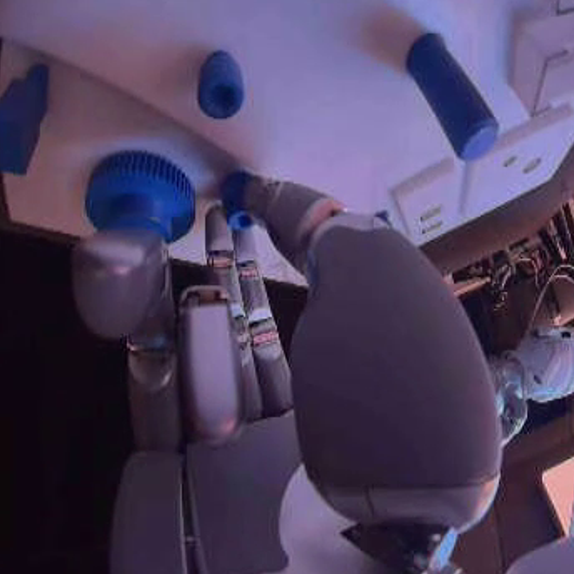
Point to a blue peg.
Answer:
(219, 84)

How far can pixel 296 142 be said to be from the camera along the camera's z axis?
0.097 m

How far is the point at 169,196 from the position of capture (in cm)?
9.3

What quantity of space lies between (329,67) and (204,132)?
51mm

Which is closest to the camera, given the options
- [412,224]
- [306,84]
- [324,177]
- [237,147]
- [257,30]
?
[257,30]

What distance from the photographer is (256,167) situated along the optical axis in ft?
0.349

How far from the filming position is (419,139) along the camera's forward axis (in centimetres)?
10.3

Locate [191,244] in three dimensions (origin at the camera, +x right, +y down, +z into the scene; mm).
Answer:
(-68, -24, 153)

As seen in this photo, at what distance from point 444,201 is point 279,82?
174mm

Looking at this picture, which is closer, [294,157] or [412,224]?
[294,157]

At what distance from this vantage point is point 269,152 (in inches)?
3.91

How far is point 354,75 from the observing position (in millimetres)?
65

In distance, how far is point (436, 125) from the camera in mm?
93

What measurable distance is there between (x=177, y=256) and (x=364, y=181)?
0.466 feet

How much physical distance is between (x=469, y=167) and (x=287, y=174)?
0.448ft

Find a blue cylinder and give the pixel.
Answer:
(453, 95)

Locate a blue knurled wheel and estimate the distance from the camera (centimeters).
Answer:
(139, 192), 8.5 centimeters

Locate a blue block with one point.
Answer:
(20, 117)

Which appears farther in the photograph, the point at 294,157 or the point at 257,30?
the point at 294,157

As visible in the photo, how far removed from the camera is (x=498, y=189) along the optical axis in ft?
0.530

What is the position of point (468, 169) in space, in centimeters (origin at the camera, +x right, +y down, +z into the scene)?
(13.4, -7.1, 12.7)
